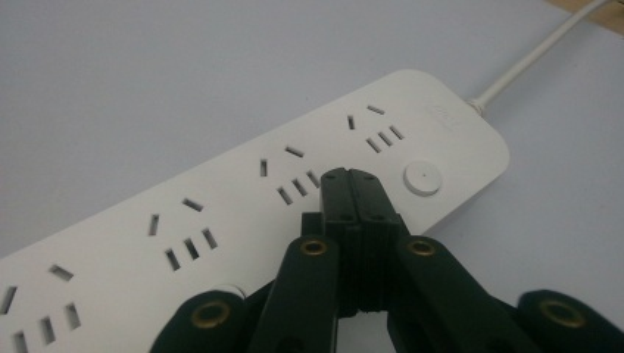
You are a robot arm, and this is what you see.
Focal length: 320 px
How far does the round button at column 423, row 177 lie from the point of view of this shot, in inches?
4.8 in
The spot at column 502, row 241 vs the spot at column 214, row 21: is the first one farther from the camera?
no
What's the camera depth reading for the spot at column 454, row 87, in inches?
7.6 in
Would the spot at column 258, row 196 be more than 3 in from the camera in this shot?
yes
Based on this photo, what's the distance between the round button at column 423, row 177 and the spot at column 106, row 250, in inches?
4.4 in
